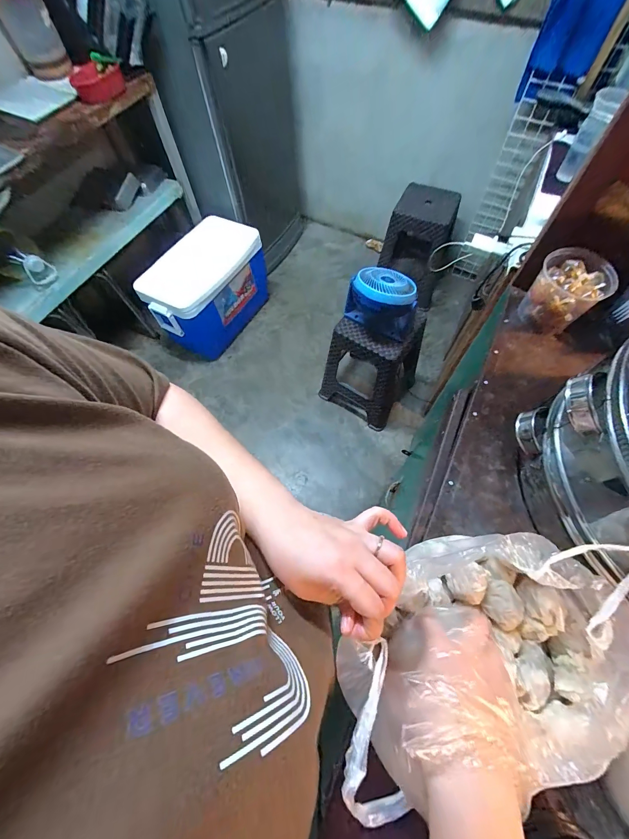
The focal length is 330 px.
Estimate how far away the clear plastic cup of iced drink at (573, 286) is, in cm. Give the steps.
Endpoints: (589, 250), (543, 333)
Physical size ≈ 17.0 cm
Apparent size = √((589 - 543)² + (333 - 250)²) = 95 px
Depth = focal length × physical size / apparent size = 330 × 17.0 / 95 = 59.1 cm
